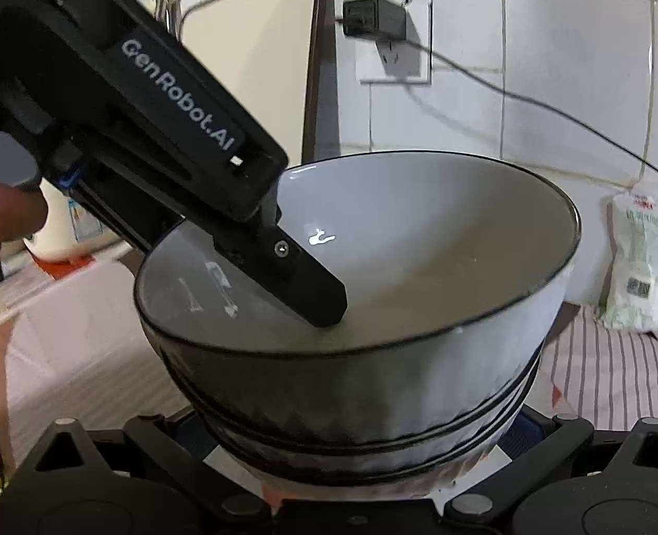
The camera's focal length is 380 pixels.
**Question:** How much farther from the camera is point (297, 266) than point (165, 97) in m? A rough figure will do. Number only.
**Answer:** 0.05

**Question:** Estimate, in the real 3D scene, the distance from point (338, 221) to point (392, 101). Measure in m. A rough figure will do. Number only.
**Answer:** 0.31

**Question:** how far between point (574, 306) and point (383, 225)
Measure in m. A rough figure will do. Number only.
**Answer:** 0.31

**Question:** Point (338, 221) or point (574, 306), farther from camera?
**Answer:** point (574, 306)

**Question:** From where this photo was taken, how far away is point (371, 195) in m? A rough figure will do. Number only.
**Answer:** 0.14

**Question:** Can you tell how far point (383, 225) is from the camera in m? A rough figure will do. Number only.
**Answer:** 0.14

